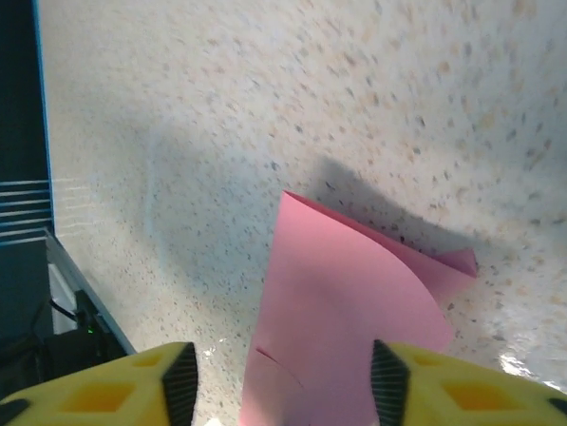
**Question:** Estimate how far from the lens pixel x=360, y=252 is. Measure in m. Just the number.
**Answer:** 0.154

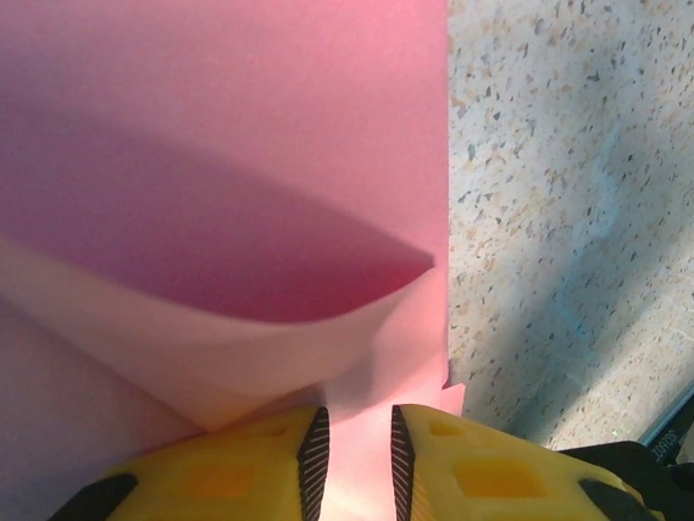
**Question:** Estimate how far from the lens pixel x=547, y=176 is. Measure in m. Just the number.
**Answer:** 0.110

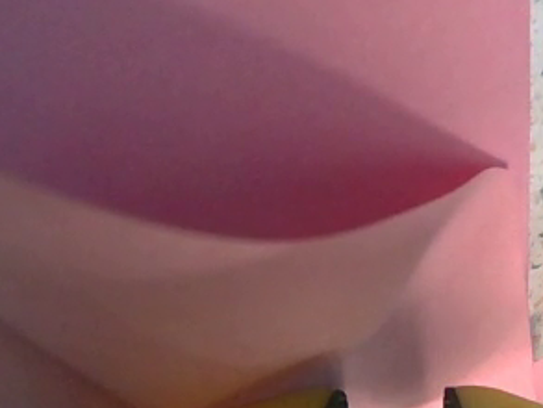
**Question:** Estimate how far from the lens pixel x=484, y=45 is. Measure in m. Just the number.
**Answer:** 0.080

